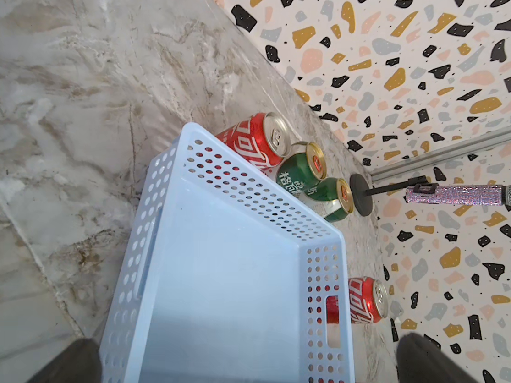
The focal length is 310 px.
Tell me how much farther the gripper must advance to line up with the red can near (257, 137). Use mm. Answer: 262
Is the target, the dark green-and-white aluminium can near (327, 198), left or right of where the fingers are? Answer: right
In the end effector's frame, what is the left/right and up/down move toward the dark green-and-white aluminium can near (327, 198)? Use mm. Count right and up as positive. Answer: (118, -142)
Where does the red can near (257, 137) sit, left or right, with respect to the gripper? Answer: right
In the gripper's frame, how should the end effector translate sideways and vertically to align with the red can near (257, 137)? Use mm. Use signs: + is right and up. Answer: (12, -31)
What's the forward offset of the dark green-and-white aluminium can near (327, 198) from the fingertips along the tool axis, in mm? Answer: 326
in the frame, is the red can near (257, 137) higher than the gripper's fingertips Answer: yes
